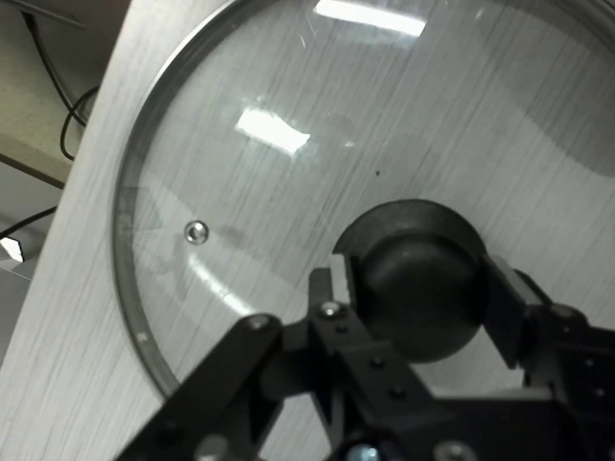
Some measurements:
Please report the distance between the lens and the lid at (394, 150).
195 millimeters from the camera.
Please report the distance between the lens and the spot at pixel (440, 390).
216 millimeters from the camera.
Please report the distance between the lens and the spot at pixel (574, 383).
90 millimeters from the camera.
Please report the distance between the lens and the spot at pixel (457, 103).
189 millimeters from the camera.
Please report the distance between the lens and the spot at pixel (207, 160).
203 millimeters from the camera.
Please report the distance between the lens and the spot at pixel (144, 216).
210 millimeters from the camera.
